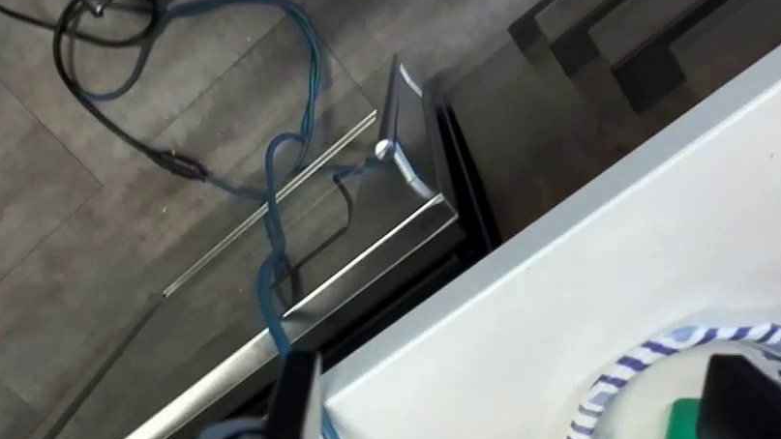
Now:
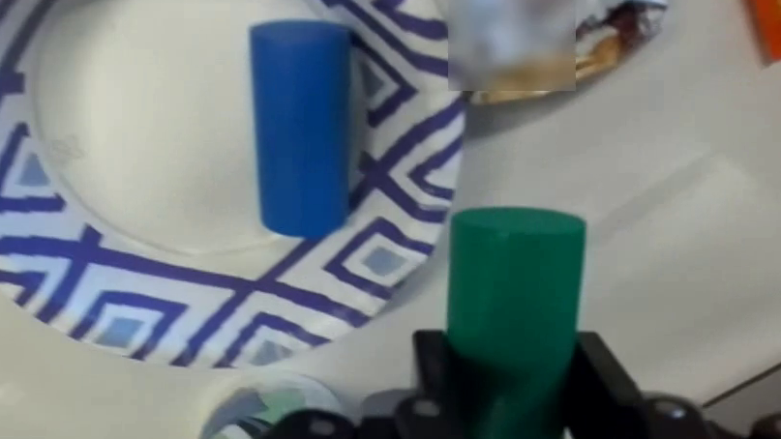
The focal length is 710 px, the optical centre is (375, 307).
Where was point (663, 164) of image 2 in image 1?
out of view
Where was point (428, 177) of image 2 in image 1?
out of view
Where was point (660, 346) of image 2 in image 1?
out of view
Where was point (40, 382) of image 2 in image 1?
out of view
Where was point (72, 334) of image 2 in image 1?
out of view
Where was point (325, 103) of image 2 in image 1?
hidden
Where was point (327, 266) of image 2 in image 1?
out of view
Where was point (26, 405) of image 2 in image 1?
out of view
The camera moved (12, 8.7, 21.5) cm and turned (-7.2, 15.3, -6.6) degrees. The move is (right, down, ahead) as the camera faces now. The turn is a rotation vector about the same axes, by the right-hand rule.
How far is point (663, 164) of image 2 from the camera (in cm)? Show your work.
Match in image 1: out of view, so can't triangulate
Depth by eye ≈ 26.4 cm
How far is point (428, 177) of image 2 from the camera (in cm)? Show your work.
Match in image 1: out of view, so can't triangulate
Depth by eye ≈ 21.5 cm
